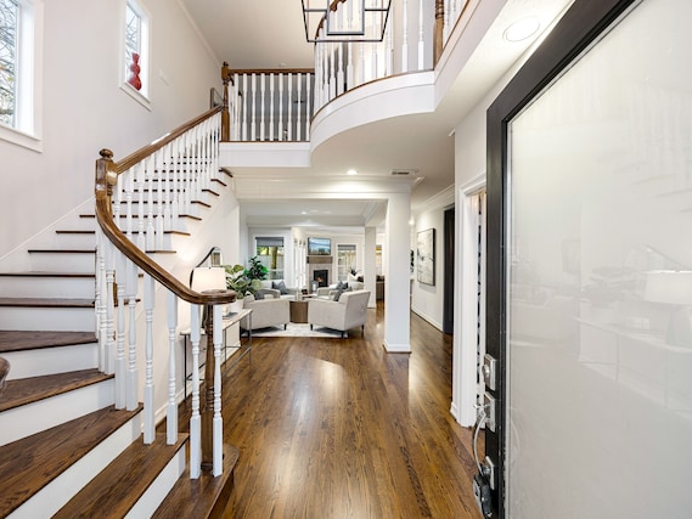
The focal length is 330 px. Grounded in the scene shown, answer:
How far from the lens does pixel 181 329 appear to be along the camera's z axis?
3172 mm

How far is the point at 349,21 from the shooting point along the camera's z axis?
298 cm

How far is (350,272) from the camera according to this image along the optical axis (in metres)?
11.8

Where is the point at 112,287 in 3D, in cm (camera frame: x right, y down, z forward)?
(-127, 15, 174)

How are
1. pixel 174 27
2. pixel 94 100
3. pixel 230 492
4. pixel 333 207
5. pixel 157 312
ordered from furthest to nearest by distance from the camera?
pixel 333 207, pixel 174 27, pixel 94 100, pixel 157 312, pixel 230 492

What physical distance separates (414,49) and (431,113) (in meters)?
1.14

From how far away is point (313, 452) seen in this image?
2.31m

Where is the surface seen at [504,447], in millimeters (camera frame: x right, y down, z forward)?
(476, 572, 1038)

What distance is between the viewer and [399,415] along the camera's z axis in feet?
9.57

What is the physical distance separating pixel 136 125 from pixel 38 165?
1550 millimetres

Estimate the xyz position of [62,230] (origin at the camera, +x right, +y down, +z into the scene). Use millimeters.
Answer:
(-2555, -262, 2870)

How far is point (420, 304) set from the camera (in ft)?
25.6

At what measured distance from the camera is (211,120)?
151 inches

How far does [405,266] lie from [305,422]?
269 cm

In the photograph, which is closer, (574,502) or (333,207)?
(574,502)

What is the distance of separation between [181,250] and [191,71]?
398cm

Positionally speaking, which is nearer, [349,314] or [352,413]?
[352,413]

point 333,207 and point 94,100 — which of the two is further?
point 333,207

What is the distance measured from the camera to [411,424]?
2758 mm

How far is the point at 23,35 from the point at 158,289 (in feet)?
7.62

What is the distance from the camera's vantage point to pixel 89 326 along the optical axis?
197cm

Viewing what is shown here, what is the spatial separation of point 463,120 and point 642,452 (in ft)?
8.26

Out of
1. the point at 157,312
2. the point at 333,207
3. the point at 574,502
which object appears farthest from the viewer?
the point at 333,207
